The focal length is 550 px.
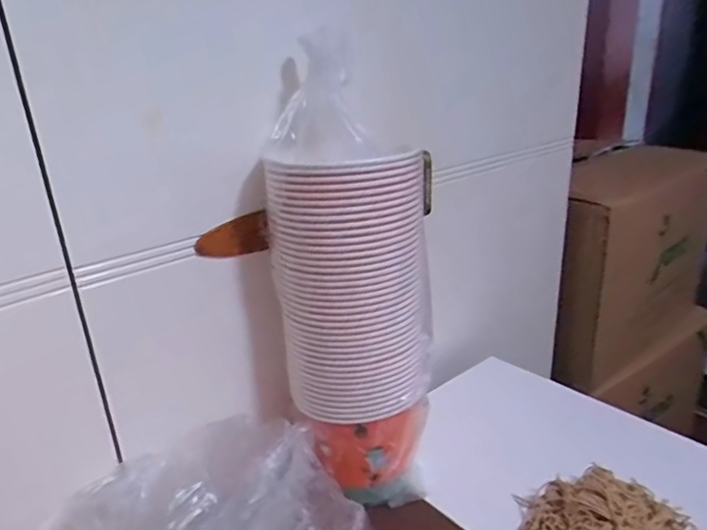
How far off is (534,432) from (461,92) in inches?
31.19

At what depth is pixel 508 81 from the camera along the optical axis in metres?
1.17

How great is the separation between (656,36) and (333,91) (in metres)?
2.21

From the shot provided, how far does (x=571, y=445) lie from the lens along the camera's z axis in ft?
3.17

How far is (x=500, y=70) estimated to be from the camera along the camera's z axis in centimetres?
117.8

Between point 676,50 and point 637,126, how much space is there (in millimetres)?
330

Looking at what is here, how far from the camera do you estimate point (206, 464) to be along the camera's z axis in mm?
560

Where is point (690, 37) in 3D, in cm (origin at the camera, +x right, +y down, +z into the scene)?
(126.6, -85.5, 205.4)

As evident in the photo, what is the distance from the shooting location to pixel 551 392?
94.4cm

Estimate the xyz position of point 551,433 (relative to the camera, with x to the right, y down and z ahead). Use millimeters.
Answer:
(358, 304, 987)

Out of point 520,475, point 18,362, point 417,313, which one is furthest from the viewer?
point 520,475

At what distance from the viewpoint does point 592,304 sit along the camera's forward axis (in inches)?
46.32

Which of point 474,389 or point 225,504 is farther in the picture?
point 474,389

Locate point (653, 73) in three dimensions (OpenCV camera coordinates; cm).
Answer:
(133.2, -85.1, 243.1)

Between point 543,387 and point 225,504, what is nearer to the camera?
point 225,504

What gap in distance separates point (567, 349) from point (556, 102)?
0.57m

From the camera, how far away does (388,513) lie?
681 mm

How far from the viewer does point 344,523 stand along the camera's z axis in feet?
1.95

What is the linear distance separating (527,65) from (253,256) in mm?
765

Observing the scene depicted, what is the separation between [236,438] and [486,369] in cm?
57.1

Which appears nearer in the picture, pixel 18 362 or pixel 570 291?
pixel 18 362

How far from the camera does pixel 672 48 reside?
2245mm

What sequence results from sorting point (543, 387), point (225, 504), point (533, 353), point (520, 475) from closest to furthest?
1. point (225, 504)
2. point (543, 387)
3. point (520, 475)
4. point (533, 353)
